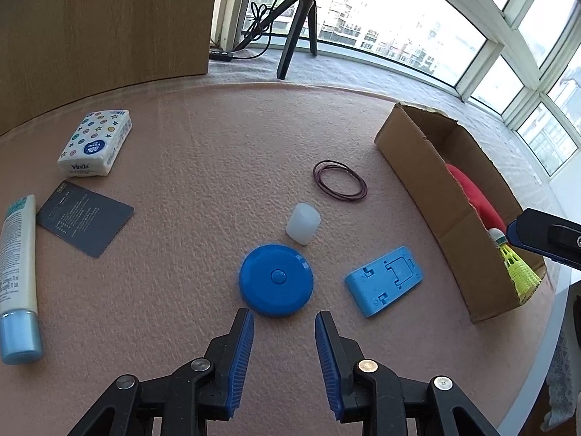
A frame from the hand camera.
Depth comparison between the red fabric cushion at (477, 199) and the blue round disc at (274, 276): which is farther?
the red fabric cushion
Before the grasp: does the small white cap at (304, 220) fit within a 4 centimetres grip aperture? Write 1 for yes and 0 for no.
1
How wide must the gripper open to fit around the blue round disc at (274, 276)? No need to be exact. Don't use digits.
five centimetres
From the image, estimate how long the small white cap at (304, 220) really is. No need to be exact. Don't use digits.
three centimetres
